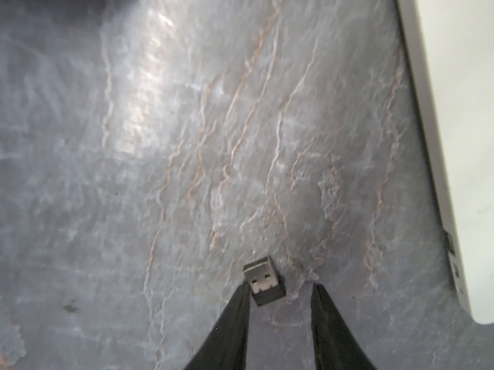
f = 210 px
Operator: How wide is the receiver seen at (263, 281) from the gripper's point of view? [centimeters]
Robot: 1.4 cm
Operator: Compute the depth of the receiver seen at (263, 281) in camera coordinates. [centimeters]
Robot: 9.4 cm
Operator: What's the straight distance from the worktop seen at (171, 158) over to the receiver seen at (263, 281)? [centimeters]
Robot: 6.2 cm
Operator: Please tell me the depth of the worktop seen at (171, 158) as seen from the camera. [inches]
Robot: 3.0 in
